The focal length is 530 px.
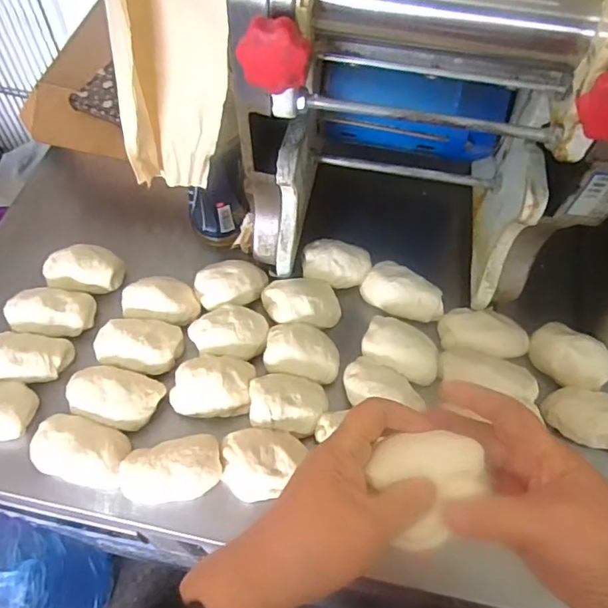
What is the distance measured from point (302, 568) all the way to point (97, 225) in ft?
1.69

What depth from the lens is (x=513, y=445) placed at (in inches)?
12.14

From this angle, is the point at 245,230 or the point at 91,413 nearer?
the point at 91,413

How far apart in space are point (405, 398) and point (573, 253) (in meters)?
0.31

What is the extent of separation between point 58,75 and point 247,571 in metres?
0.64

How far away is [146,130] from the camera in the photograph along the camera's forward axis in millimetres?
458

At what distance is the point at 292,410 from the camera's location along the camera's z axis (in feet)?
1.60

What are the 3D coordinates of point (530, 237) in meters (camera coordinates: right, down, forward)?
(0.213, -0.062, 0.499)

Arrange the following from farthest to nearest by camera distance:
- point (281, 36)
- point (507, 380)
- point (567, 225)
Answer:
point (507, 380) > point (567, 225) > point (281, 36)

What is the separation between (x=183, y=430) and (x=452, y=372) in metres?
0.27

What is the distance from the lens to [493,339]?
0.54 metres

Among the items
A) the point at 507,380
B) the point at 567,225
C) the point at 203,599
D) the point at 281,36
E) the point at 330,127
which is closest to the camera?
the point at 203,599

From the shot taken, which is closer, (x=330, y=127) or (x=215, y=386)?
(x=215, y=386)

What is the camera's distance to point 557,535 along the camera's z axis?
25.4cm

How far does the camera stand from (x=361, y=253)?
1.945ft

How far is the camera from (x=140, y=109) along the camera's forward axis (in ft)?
1.44

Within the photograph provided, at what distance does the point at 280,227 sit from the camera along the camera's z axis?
546 mm

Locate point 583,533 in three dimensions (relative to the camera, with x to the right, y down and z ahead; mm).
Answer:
(131, 108, 249)

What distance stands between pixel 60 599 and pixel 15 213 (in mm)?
671

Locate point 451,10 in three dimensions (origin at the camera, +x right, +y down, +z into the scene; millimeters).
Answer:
(96, -191, 345)

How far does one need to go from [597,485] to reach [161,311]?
0.41m

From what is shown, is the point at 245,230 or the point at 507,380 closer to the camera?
the point at 507,380

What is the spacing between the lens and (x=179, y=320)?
0.56 metres
